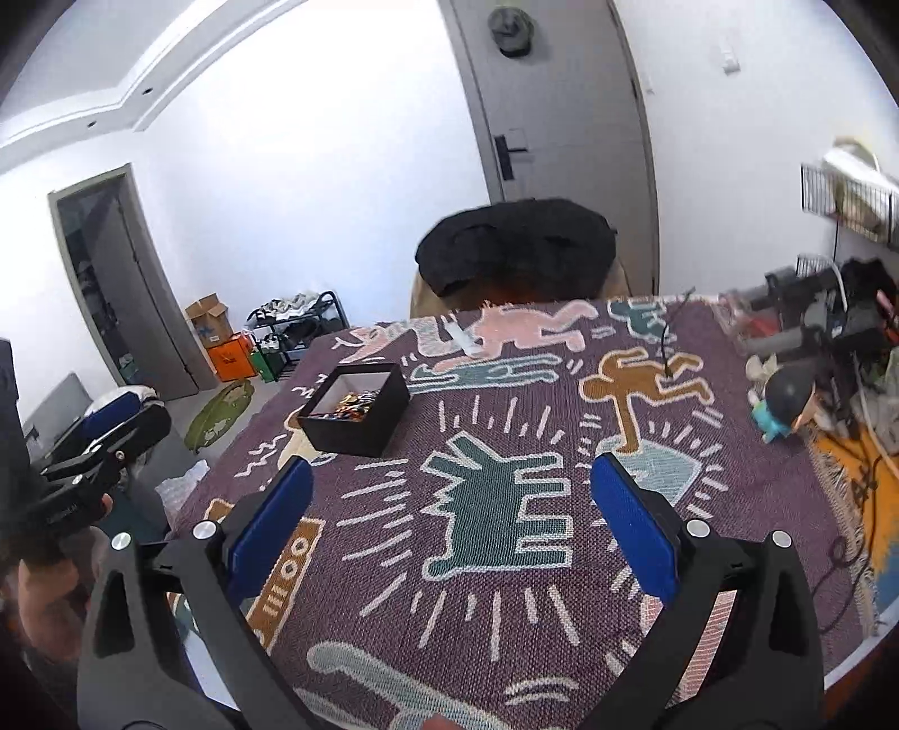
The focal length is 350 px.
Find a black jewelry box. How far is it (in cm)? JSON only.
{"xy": [366, 437], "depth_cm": 38.0}
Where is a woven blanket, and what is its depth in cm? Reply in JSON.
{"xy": [454, 574], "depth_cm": 25.4}
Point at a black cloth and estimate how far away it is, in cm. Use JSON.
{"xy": [554, 244], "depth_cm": 72.8}
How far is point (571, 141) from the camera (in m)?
1.388
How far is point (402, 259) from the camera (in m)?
1.904
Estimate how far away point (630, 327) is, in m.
0.500
